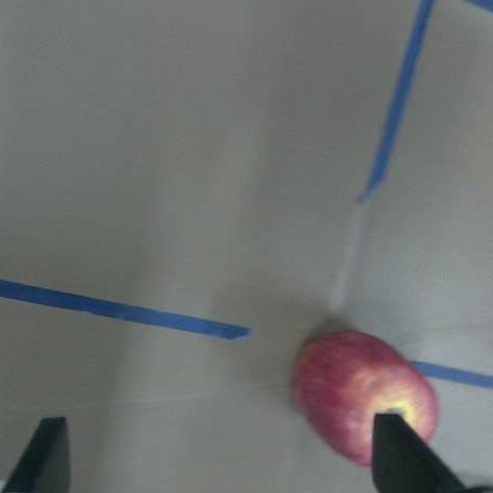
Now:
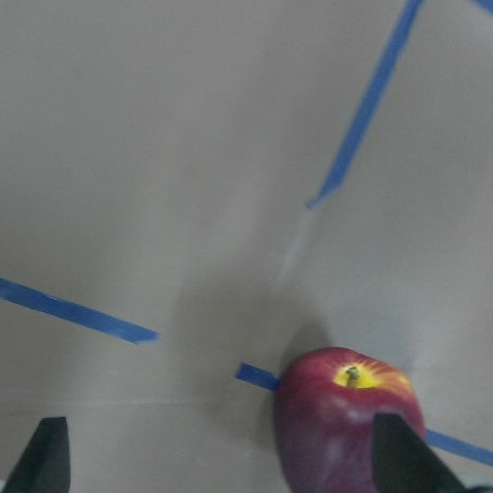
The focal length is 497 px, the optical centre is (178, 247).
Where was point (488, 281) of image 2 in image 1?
[479, 194]
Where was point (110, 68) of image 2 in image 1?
[76, 27]
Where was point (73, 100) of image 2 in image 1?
[43, 65]
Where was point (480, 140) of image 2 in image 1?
[457, 53]
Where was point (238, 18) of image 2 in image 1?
out of view
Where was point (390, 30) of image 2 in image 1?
out of view
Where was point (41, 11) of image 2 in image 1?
out of view
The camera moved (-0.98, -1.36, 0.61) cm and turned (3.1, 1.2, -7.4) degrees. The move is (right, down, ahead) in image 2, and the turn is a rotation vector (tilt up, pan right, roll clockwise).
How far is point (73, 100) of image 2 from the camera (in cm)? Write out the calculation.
Same point in image 1: (43, 65)
Lens distortion: small
With the camera's turn undone = (43, 65) rotated by (-3.1, -1.2, 7.4) degrees = (57, 78)
Disparity in y = 78 - 100 = -22 px
Pixels from centre = 78 - 247 = -169 px
Depth = (focal length * move down - pixels from centre * move ahead) / disparity = (497 * (-1.36) - (-169) * 0.61) / (-22) = (-675.92 - (-103.09)) / (-22) = -572.83 / (-22) = 26.0 cm
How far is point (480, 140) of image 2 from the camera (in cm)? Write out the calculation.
Same point in image 1: (457, 53)
Lens distortion: small
With the camera's turn undone = (457, 53) rotated by (-3.1, -1.2, 7.4) degrees = (459, 121)
Disparity in x = 459 - 480 = -21 px
Pixels from centre = 459 - 178 = 281 px
Depth = (focal length * move right - pixels from centre * move ahead) / disparity = (497 * (-0.98) - 281 * 0.61) / (-21) = (-487.06 - 171.41) / (-21) = -658.47 / (-21) = 31.4 cm
